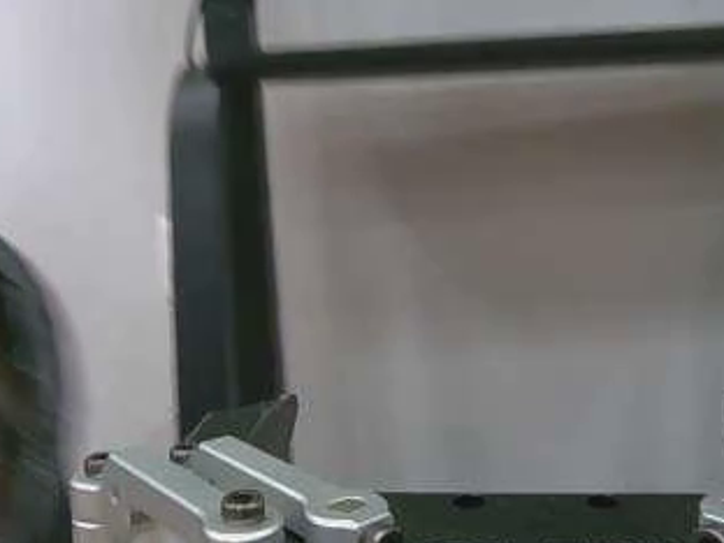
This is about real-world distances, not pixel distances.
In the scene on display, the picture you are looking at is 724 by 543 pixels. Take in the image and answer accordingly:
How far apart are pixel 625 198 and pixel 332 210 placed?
0.991ft

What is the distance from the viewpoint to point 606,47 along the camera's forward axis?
1.973ft

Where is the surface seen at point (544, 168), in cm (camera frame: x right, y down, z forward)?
(18.7, -10.6, 91.2)

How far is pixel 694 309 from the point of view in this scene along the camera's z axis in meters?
0.918

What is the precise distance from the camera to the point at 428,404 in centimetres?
97.9

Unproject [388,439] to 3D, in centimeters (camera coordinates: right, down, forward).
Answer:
(3.1, 17.9, 99.3)

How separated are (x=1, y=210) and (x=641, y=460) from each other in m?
0.730

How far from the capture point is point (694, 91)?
0.875m

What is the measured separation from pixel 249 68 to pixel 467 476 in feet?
1.758

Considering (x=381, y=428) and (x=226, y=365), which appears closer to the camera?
(x=226, y=365)

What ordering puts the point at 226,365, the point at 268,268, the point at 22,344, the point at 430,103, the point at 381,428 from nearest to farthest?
the point at 22,344 < the point at 226,365 < the point at 268,268 < the point at 430,103 < the point at 381,428

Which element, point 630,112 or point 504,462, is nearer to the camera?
point 630,112

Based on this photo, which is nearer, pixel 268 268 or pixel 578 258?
pixel 268 268

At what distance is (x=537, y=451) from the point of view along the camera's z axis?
0.972 meters

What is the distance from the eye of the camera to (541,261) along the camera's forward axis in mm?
932

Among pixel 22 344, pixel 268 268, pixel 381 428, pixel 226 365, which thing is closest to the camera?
pixel 22 344

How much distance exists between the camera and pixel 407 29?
905 millimetres

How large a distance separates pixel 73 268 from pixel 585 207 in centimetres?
54.6

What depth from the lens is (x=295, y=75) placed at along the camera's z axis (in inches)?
25.38

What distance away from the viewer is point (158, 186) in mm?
977

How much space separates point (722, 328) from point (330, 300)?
1.351 ft

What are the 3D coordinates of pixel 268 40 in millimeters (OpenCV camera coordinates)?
(-94, -236, 930)
